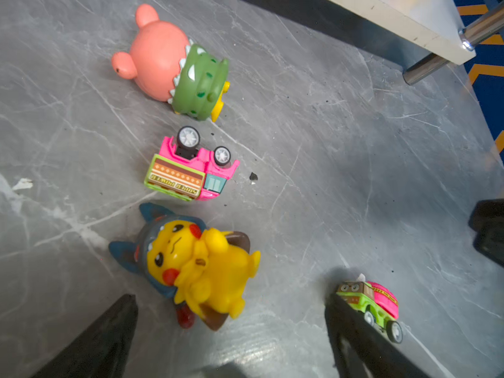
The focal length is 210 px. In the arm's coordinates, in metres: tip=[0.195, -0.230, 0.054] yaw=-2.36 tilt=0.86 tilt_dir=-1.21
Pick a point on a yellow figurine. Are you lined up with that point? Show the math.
Yellow figurine: pixel (198, 268)
Going straight down, the gripper lands at: (227, 306)
Offset right in the picture ≈ -0.013 m
Offset up in the picture ≈ 0.016 m
Picture right, in the arm's axes = (cos(yaw), sin(yaw)) = (cos(-2.36), sin(-2.36)) = (-0.710, -0.704)
Picture up, in the arm's axes = (-sin(yaw), cos(yaw)) = (0.704, -0.710)
Move = offset right · picture right + offset up · picture up = -0.013 · (-0.710, -0.704) + 0.016 · (0.704, -0.710) = (0.020, -0.002) m
Target = tip + move = (0.195, -0.230) + (0.020, -0.002) = (0.215, -0.232) m
Length of the move = √(0.020² + (-0.002)²) = 0.02010 m
Lined up (within 0.02 m)? 0.02010 ≥ 0.02, so no
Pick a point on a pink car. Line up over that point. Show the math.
Pink car: pixel (191, 167)
Going straight down, the gripper lands at: (227, 306)
Offset right in the picture ≈ -0.015 m
Offset up in the picture ≈ 0.066 m
Picture right, in the arm's axes = (cos(yaw), sin(yaw)) = (cos(-2.36), sin(-2.36)) = (-0.710, -0.704)
Picture up, in the arm's axes = (-sin(yaw), cos(yaw)) = (0.704, -0.710)
Move = offset right · picture right + offset up · picture up = -0.015 · (-0.710, -0.704) + 0.066 · (0.704, -0.710) = (0.057, -0.036) m
Target = tip + move = (0.195, -0.230) + (0.057, -0.036) = (0.252, -0.266) m
Length of the move = √(0.057² + (-0.036)²) = 0.067 m
Lined up to begin with (within 0.02 m)? 0.067 ≥ 0.02, so no
